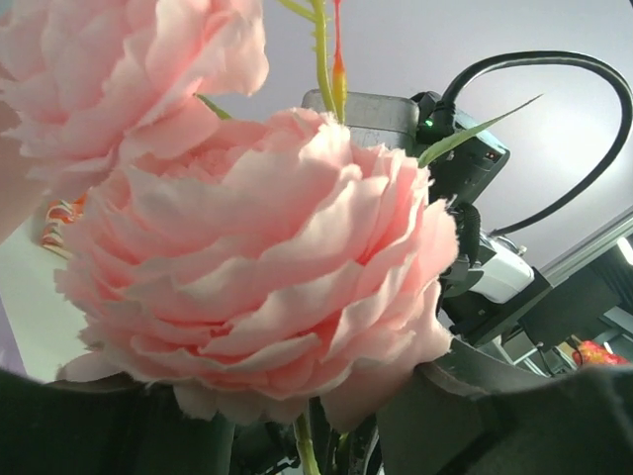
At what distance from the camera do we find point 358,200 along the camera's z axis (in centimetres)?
7.3

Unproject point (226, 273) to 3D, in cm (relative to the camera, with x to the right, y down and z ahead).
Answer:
(-1.5, 0.6, 6.8)

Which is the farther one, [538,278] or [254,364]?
[538,278]

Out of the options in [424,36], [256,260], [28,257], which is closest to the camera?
[256,260]

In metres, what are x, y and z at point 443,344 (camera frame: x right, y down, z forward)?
(0.026, 0.022, 0.087)

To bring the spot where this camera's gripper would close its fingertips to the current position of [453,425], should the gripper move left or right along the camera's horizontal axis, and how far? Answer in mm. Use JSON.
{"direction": "right", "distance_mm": 21}

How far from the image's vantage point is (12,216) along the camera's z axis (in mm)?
328

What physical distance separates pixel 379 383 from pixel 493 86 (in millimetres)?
834

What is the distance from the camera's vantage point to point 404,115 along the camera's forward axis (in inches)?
6.15

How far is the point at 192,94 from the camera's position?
7.8 cm

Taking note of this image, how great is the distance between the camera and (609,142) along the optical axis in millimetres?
849

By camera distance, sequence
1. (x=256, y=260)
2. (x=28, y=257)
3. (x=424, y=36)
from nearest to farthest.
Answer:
(x=256, y=260) < (x=28, y=257) < (x=424, y=36)

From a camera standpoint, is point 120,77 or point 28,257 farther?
point 28,257

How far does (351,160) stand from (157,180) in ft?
0.114

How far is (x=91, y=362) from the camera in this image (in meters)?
0.079

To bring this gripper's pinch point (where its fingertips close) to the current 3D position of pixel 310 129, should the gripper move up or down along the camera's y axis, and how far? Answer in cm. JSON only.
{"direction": "up", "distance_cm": 3.8}

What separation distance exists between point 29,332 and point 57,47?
1.458 feet

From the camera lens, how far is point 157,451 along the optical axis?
6.1 cm

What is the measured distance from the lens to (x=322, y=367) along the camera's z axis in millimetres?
76

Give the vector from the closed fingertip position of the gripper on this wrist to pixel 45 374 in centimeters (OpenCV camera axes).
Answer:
(-26.0, 11.5, 25.4)

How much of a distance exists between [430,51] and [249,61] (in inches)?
30.50

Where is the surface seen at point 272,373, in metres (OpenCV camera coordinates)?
(-0.008, 0.025, 0.076)

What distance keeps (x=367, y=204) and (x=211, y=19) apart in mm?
43

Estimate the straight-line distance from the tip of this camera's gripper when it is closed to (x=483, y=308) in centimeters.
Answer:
41.5

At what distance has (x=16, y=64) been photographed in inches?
2.96

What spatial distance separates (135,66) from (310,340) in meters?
0.056

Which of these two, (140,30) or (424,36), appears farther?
(424,36)
